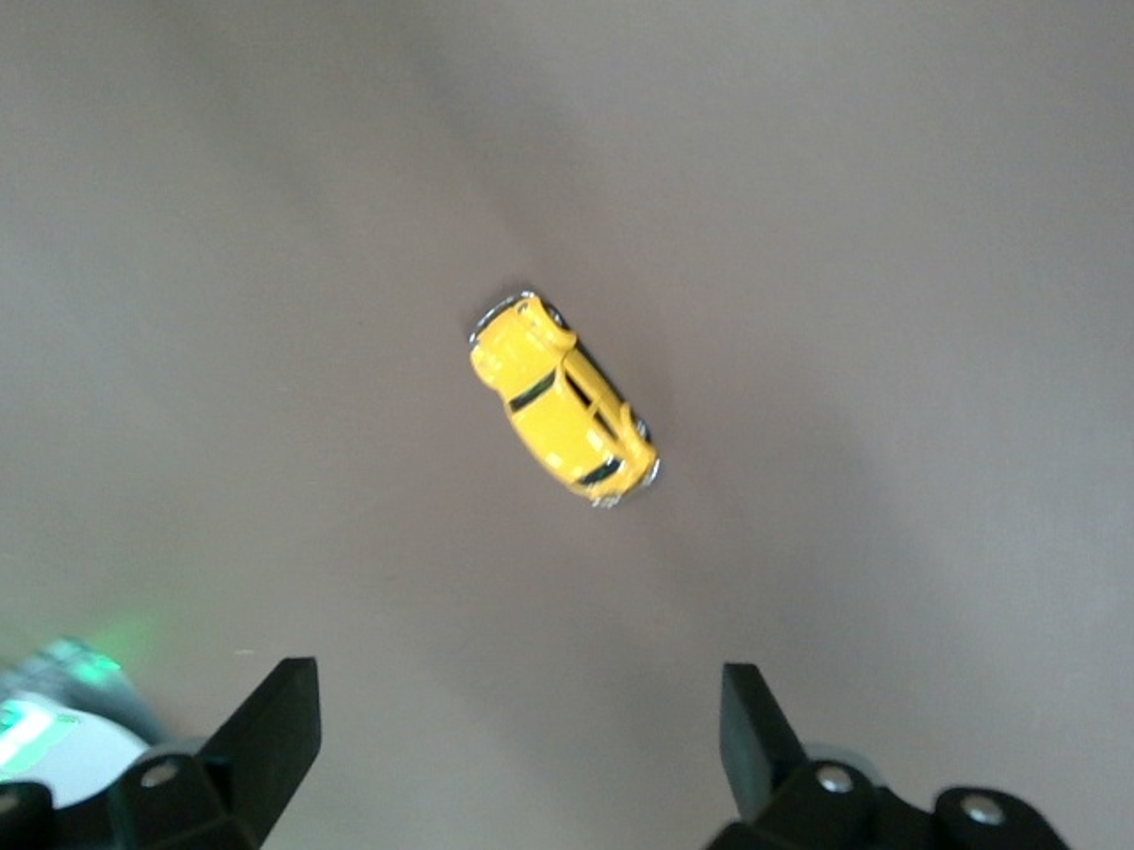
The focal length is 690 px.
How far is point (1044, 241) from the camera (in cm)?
26.4
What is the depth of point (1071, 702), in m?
0.33
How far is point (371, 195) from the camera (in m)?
0.32
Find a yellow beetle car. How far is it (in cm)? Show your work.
Location: (580, 429)
Edges: (519, 436), (602, 372)
Apparent span = sqrt((602 - 519)^2 + (436 - 372)^2) = 105 px
Real span: about 4.8 cm
Depth = focal length * real span / apparent span = 690 * 4.8 / 105 = 31.5 cm
